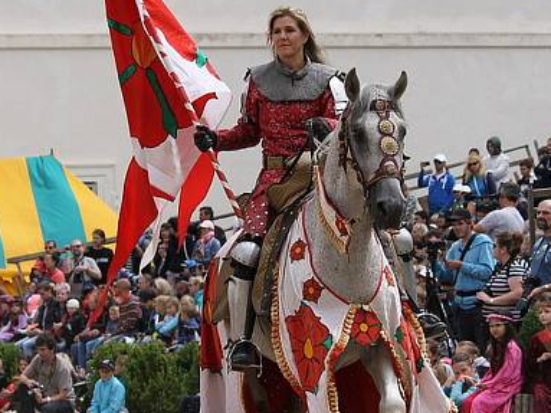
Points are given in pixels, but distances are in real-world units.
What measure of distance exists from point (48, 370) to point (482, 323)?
572 cm

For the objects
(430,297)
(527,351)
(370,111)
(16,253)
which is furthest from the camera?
(16,253)

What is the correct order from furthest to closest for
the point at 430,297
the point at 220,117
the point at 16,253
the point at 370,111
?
the point at 16,253, the point at 430,297, the point at 220,117, the point at 370,111

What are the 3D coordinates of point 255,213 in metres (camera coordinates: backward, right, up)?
(-10.84, -0.12, -0.04)

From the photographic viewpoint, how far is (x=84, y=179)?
30663 mm

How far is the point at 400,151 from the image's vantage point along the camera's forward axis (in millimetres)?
9335

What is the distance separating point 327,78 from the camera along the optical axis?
35.2ft

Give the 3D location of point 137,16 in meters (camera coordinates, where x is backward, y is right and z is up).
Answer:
(-13.07, -0.99, 1.37)

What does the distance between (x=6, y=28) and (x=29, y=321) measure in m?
7.72

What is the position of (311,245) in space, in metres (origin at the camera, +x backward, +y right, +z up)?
(-10.05, 0.20, -0.22)

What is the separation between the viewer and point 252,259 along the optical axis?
10594mm

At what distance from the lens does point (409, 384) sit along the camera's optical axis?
10.1 metres

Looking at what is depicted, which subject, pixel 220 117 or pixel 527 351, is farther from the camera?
pixel 527 351

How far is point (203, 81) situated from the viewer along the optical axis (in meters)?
12.9

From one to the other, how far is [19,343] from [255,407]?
13.1m

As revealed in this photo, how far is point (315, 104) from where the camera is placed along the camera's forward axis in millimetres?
10703

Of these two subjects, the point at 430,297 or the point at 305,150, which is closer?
the point at 305,150

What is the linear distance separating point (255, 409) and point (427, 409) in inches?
48.7

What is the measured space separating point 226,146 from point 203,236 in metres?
12.9

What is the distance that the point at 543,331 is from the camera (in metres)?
15.4

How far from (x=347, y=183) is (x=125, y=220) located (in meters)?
3.74

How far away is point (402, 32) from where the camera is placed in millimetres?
31966
